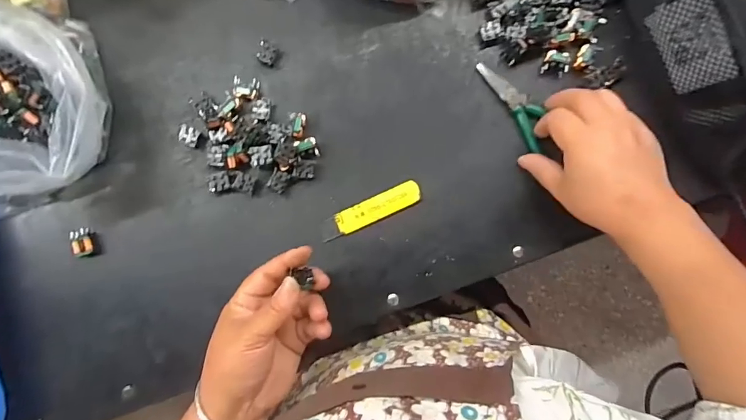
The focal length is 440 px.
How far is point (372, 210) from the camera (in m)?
0.403
